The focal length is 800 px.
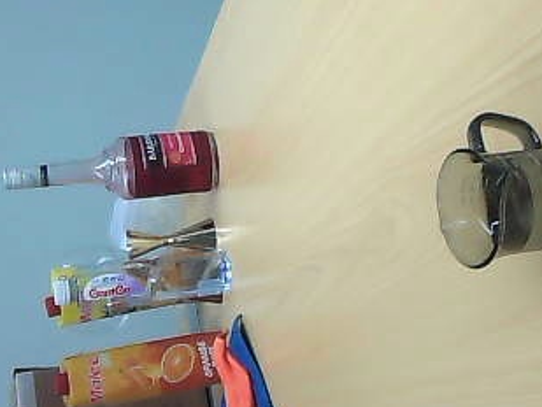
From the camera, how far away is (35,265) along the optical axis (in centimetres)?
226.2

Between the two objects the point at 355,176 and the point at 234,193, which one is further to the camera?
the point at 234,193

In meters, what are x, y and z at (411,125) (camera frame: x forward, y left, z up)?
(0.566, -0.100, 0.056)

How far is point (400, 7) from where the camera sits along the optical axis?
56.0 cm

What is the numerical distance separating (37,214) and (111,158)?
4.198 feet

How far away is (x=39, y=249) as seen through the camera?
7.464 feet

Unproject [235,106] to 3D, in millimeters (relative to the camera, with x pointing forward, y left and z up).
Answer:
(1010, 45, 124)

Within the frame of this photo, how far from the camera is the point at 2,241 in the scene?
7.403 ft

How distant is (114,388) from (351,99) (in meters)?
0.695

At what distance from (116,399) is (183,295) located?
7.23 inches

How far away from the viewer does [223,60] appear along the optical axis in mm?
1042

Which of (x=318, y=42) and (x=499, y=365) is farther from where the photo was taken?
(x=318, y=42)

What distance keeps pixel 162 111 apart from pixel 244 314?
1.518 meters

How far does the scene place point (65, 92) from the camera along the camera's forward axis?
2.441 metres

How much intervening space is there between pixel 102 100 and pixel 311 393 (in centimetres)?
178.6

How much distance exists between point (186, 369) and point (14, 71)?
1.521 meters

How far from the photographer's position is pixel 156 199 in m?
1.268

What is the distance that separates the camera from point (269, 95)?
0.876 metres

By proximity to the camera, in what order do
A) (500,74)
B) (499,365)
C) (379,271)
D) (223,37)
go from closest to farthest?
1. (500,74)
2. (499,365)
3. (379,271)
4. (223,37)

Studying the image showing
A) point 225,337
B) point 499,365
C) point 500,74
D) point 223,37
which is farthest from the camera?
point 225,337

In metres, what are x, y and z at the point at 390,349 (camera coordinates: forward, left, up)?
(0.645, -0.096, -0.118)

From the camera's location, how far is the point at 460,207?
40.5 cm

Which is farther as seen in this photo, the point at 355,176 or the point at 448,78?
the point at 355,176
